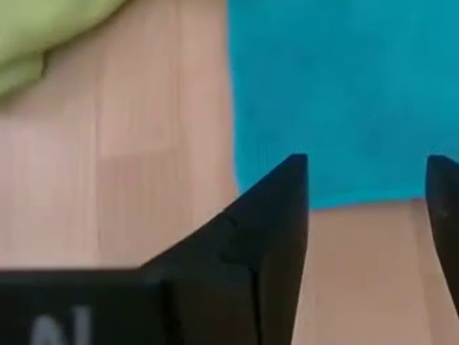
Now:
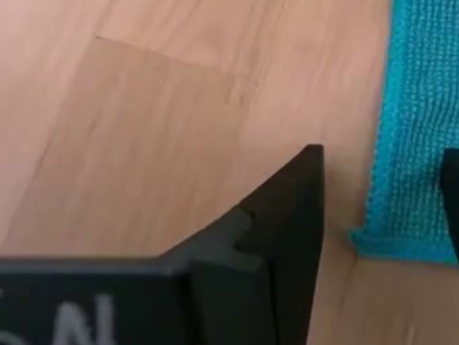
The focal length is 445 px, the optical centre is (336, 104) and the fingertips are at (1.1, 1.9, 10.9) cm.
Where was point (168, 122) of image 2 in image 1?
[152, 191]
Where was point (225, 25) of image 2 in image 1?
[160, 124]
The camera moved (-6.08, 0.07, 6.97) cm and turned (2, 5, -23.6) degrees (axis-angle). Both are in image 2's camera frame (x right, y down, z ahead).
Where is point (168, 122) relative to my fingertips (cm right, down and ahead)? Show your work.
Same point in image 1: (152, 191)
Lens distortion: small
With the camera's turn undone = (152, 191) rotated by (-2, -5, 23.6) degrees = (81, 118)
Disparity in x = 81 - 168 = -87 px
Pixels from centre = 81 - 336 = -255 px
Depth = (focal length * move right - pixels from centre * move ahead) / disparity = (445 * (-6.08) - (-255) * 6.97) / (-87) = (-2705.6 - (-1777.35)) / (-87) = -928.25 / (-87) = 10.7 cm
Right of the camera = (x - centre x) * depth / focal length = (168 - 336) * 10.7 / 445 = -4.0 cm
Down from the camera = (y - centre y) * depth / focal length = (122 - 104) * 10.7 / 445 = 0.4 cm
From the fingertips = (right, down, depth) - fingertips = (-4.0, 0.4, 10.7) - (1.1, 1.9, 10.9) = (-5.1, -1.5, -0.2) cm
Between the fingers? no
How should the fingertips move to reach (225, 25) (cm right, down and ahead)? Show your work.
Same point in image 1: (160, 124)
Lens distortion: small
With the camera's turn undone = (160, 124) rotated by (-2, -5, 23.6) degrees = (118, 57)
Disparity in x = 118 - 225 = -107 px
Pixels from centre = 118 - 336 = -218 px
Depth = (focal length * move right - pixels from centre * move ahead) / disparity = (445 * (-6.08) - (-218) * 6.97) / (-107) = (-2705.6 - (-1519.46)) / (-107) = -1186.14 / (-107) = 11.1 cm
Right of the camera = (x - centre x) * depth / focal length = (225 - 336) * 11.1 / 445 = -2.8 cm
Down from the camera = (y - centre y) * depth / focal length = (25 - 104) * 11.1 / 445 = -2.0 cm
From the fingertips = (right, down, depth) - fingertips = (-2.8, -2.0, 11.1) - (1.1, 1.9, 10.9) = (-3.9, -3.9, 0.2) cm
Between the fingers? no
